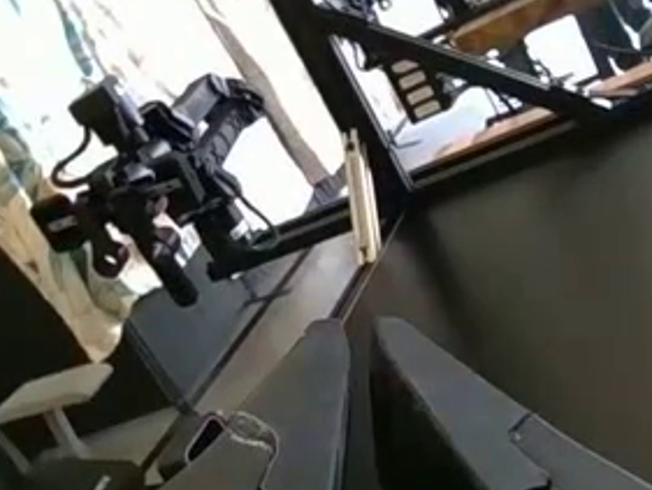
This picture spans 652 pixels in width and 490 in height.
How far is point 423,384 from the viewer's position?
8.3cm

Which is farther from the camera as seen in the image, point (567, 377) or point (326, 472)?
point (567, 377)

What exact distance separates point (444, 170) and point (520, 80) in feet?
0.44

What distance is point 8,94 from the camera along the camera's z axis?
2.73 m

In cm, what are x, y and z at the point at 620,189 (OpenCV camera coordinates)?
(23.3, -4.5, 60.7)

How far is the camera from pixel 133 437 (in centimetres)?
290.4

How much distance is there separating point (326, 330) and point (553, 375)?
0.36 meters

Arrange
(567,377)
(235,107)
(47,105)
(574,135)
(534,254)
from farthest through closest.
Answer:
(47,105), (235,107), (574,135), (534,254), (567,377)

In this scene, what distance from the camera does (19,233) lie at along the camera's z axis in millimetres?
2613

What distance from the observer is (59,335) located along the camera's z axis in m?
2.73

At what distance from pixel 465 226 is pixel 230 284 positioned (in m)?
2.95

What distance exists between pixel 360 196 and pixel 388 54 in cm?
15.5

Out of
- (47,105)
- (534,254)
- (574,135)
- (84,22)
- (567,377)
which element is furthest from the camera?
(84,22)

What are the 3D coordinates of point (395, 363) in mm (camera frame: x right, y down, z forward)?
(8, 14, 90)

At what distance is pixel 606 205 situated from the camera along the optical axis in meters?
0.59

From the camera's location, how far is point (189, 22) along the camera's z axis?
3.60 m

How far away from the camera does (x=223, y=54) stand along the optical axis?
362.8 cm

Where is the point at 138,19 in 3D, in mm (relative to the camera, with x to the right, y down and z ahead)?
(-916, -1094, 3615)

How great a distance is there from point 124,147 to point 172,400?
7.438 ft

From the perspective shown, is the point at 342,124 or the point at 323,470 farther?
the point at 342,124

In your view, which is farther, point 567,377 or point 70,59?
point 70,59

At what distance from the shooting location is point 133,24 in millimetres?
3620

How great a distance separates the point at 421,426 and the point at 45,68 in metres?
3.26
